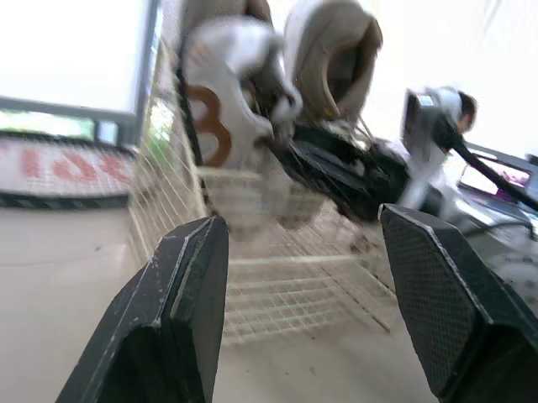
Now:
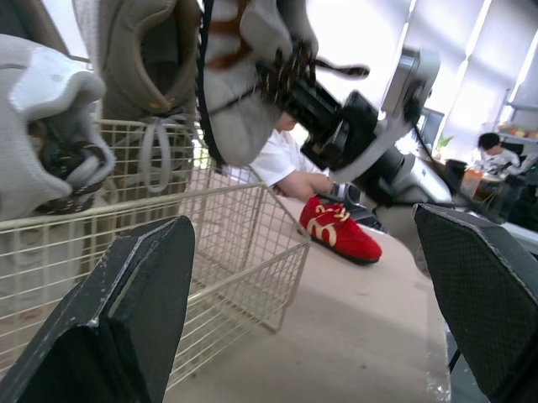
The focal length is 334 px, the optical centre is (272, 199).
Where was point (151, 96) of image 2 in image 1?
[328, 104]
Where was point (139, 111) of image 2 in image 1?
[315, 115]
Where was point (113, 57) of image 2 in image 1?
[305, 72]
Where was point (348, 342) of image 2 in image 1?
hidden
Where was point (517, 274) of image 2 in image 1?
on the gripper
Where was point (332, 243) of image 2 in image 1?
hidden
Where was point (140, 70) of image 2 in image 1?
[324, 83]
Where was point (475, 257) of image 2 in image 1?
on the gripper
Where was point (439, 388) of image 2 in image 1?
out of view
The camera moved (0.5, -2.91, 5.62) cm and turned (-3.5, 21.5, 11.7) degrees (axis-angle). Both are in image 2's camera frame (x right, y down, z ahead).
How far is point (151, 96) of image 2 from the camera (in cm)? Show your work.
Match in image 1: (328, 104)
Lens distortion: small
With the camera's turn undone = (328, 104) rotated by (3.5, -21.5, -11.7) degrees = (178, 83)
Parallax in x = 178 - 151 = 27 px
Pixels from centre = 178 - 272 = -94 px
Depth = (focal length · move right - pixels from centre · move ahead) / parallax = (334 · 0.5 - (-94) · 5.62) / 27 = (167 - (-528.28)) / 27 = 695.28 / 27 = 25.8 cm
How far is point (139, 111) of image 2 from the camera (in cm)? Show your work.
Match in image 1: (315, 115)
Lens distortion: small
With the camera's turn undone = (315, 115) rotated by (3.5, -21.5, -11.7) degrees = (167, 96)
Parallax in x = 167 - 139 = 28 px
Pixels from centre = 167 - 272 = -105 px
Depth = (focal length · move right - pixels from centre · move ahead) / parallax = (334 · 0.5 - (-105) · 5.62) / 28 = (167 - (-590.1)) / 28 = 757.1 / 28 = 27.0 cm
